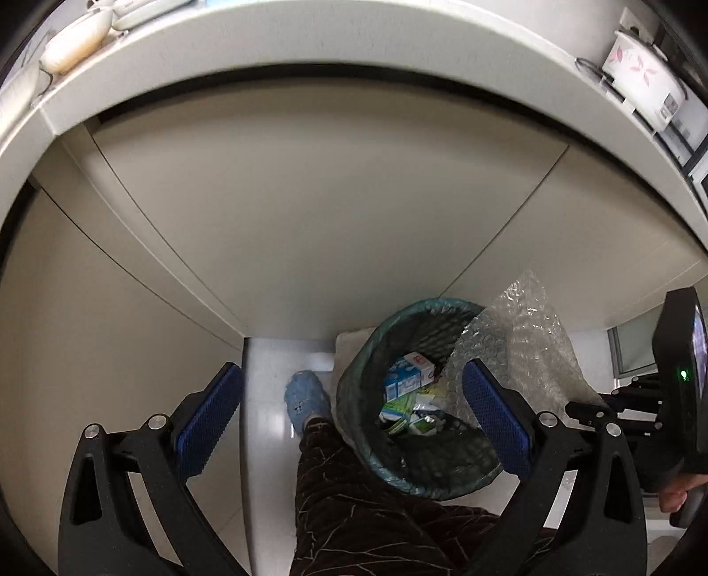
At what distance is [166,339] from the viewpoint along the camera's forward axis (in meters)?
0.345

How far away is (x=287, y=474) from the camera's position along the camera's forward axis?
68.5cm

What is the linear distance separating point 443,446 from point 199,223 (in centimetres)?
45.7

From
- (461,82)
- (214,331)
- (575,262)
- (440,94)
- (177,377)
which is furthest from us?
(214,331)

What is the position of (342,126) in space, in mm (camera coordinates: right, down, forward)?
(-6, -110, 160)

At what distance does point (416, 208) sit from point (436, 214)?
0.023 meters

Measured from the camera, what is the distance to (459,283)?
15.58 inches

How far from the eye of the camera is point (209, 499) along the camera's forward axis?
16.50 inches

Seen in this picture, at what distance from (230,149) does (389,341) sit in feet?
1.005

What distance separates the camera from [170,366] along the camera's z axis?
0.354 metres

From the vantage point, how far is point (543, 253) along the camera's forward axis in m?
0.301

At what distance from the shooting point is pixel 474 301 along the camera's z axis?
18.14 inches

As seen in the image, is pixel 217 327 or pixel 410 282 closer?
pixel 410 282

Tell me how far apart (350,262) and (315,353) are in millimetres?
561

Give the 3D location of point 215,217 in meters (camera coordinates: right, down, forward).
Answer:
(-0.136, -0.074, 0.243)

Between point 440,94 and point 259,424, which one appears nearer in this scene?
point 440,94

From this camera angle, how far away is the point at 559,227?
0.797 ft
